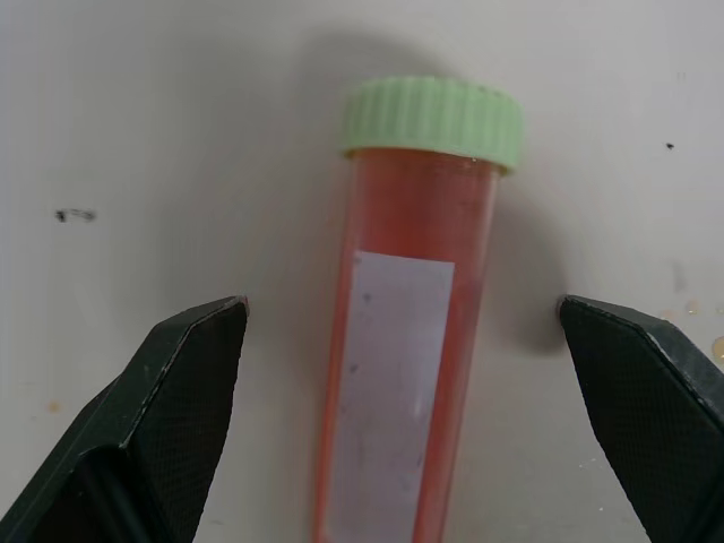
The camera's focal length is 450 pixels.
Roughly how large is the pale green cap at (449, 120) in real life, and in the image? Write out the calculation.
Physical size ~ 3.6 cm
Opposite edges: (346, 110), (522, 128)
Apparent size = sqrt((522 - 346)**2 + (128 - 110)**2) = 177 px
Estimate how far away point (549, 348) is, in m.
0.101
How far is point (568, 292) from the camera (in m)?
0.101
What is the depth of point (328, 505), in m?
0.095
